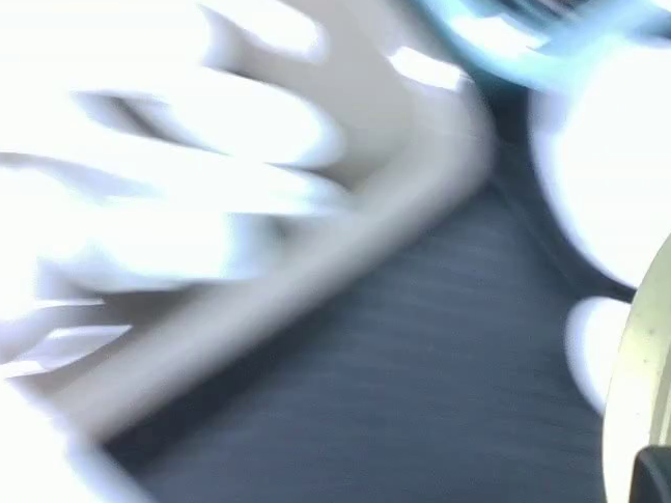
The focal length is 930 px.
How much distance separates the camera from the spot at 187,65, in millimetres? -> The camera is 402 mm from the spot at 187,65.
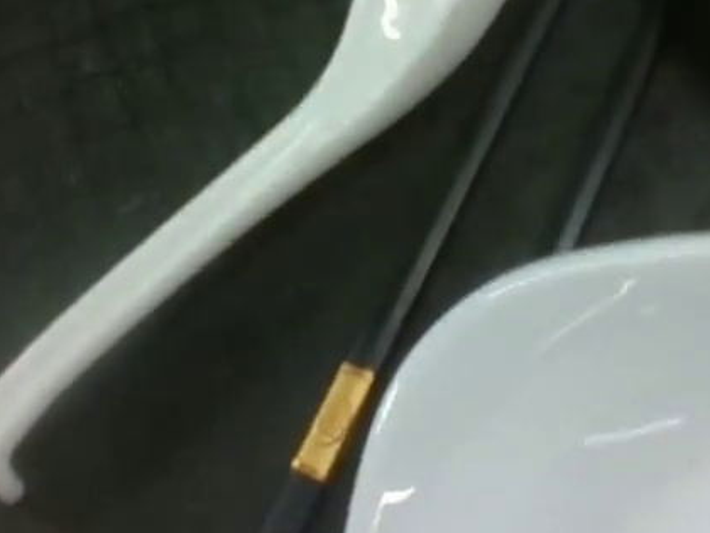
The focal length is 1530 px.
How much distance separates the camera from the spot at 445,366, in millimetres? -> The camera is 241 mm from the spot at 445,366.
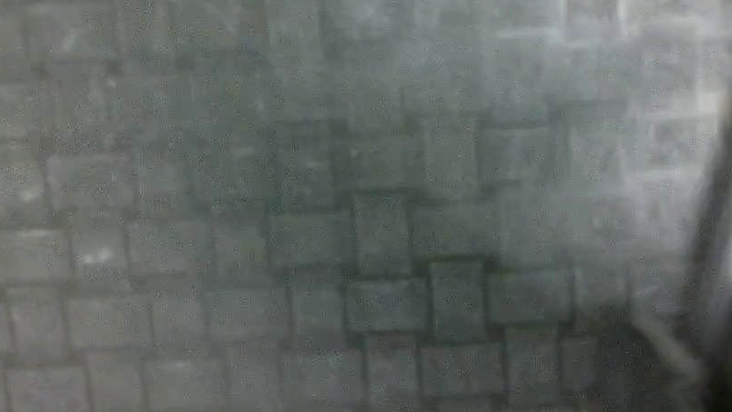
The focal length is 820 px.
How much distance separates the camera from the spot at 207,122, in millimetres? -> The camera is 122 mm from the spot at 207,122.
